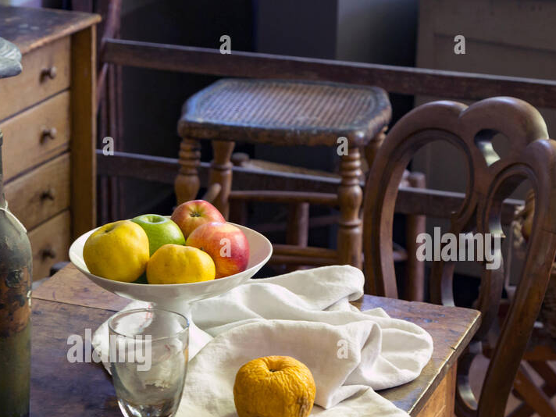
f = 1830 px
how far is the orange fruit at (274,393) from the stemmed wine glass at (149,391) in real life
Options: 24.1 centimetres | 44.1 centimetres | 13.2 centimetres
13.2 centimetres
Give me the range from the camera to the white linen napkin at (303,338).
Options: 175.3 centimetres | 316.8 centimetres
175.3 centimetres
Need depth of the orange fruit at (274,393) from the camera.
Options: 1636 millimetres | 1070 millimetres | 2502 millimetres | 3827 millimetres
1636 millimetres
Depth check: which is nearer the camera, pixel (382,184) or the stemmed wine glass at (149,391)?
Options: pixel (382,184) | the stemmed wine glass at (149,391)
the stemmed wine glass at (149,391)
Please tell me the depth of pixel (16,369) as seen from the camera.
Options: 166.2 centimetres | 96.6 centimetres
166.2 centimetres
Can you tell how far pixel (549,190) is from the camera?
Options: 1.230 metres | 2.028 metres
2.028 metres
